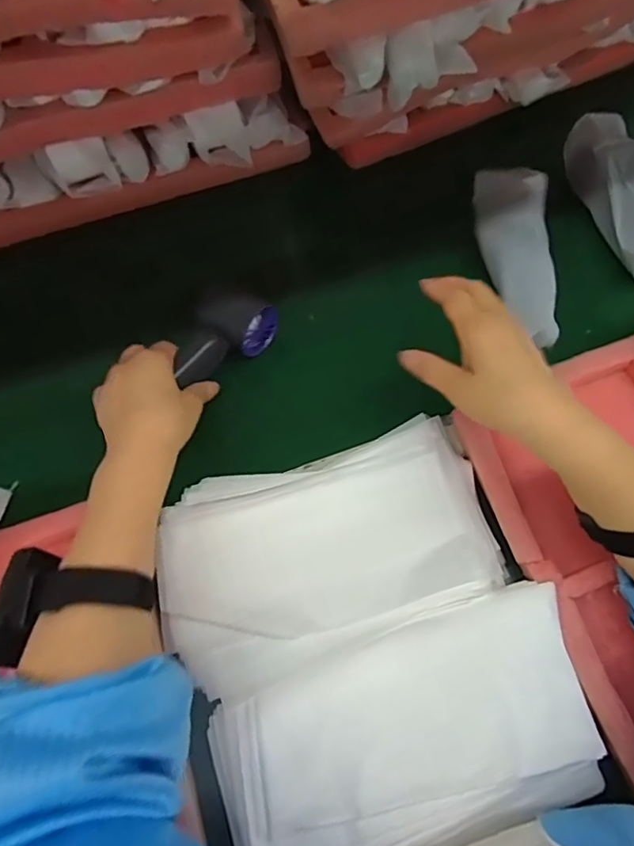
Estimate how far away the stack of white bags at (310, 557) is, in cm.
42.9
